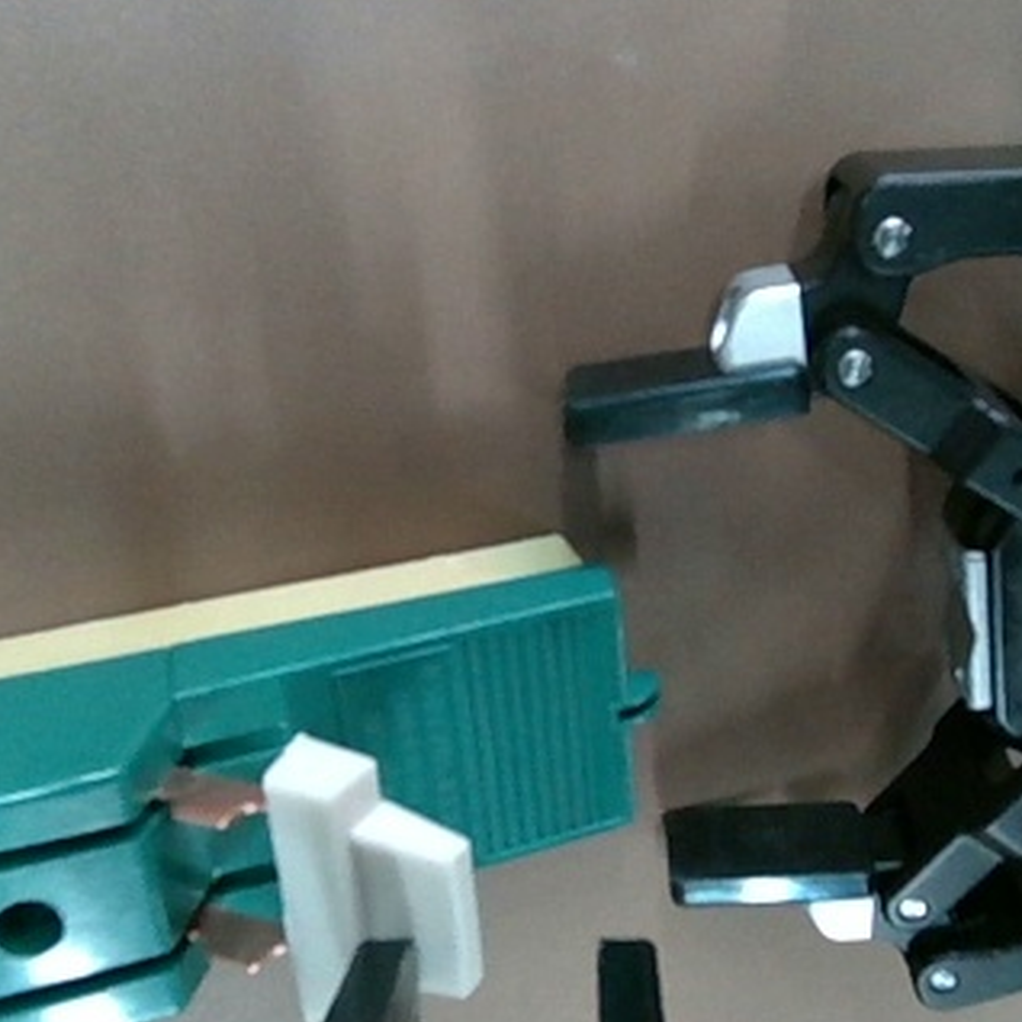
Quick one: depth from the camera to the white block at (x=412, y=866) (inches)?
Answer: About 6.1 inches.
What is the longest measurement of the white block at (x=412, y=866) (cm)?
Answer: around 2.4 centimeters
